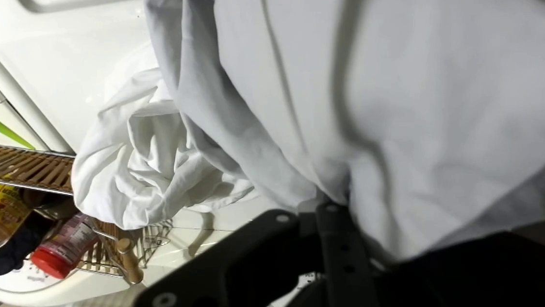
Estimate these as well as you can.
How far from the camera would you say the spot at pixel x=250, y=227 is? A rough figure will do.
12 centimeters.

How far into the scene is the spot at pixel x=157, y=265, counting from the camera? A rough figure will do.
70 centimeters.

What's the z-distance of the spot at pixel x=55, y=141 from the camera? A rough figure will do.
61 centimeters.

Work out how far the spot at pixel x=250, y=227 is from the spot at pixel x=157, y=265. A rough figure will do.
66 centimeters.

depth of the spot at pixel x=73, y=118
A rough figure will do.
56 centimeters.

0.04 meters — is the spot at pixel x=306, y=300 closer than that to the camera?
No.

